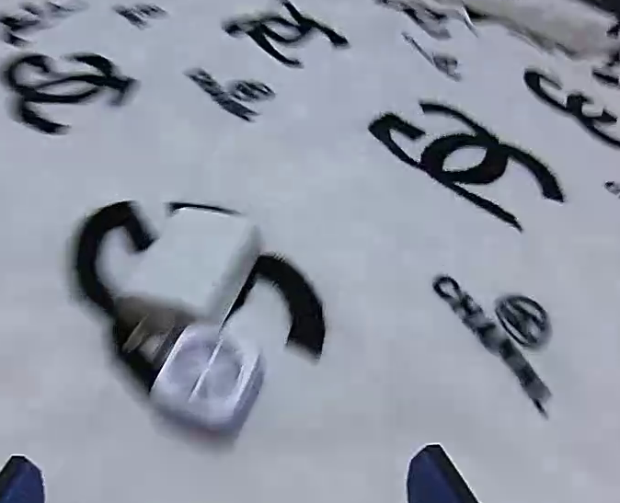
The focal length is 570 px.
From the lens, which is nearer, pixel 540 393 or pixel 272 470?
pixel 272 470

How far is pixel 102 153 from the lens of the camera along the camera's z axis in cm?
28.4

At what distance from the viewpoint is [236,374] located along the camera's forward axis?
0.181 meters

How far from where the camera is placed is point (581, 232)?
0.924ft

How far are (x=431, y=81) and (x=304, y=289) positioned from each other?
0.784ft

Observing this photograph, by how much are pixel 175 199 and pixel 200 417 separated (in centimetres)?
12.0

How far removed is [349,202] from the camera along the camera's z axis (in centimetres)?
27.3

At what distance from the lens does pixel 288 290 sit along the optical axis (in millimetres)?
226

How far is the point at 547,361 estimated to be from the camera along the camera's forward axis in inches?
8.41

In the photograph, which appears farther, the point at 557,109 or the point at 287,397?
the point at 557,109

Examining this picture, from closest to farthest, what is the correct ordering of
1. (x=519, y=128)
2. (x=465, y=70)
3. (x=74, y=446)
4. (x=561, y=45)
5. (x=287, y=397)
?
(x=74, y=446) < (x=287, y=397) < (x=519, y=128) < (x=465, y=70) < (x=561, y=45)

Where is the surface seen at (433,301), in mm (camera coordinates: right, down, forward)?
(51, 20, 230)

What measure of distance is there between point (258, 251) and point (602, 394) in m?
0.157

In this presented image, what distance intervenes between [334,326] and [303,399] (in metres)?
0.035

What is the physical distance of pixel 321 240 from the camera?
0.251 metres

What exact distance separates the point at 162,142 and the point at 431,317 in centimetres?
17.1

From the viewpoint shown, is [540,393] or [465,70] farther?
[465,70]

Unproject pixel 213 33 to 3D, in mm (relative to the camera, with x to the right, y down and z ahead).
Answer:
(-70, -173, 419)

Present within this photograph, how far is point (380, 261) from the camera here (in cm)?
24.4

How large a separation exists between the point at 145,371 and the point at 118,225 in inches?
3.16

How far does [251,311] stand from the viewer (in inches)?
8.51

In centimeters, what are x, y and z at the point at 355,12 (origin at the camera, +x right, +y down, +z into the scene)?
(4.8, -22.1, 49.1)

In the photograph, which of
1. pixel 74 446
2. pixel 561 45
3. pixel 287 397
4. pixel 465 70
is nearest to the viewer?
pixel 74 446
